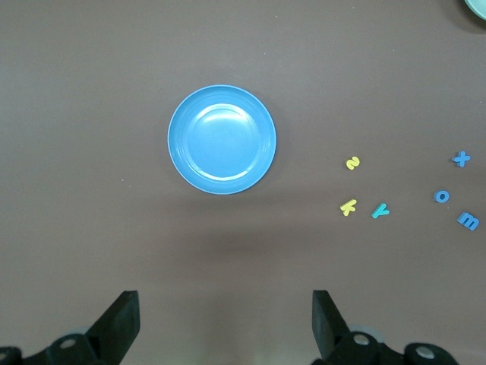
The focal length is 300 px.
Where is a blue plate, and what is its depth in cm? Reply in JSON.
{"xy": [222, 138], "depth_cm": 55.3}
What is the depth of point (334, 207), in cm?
58.1
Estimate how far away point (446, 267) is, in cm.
60.4
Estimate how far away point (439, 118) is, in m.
0.547
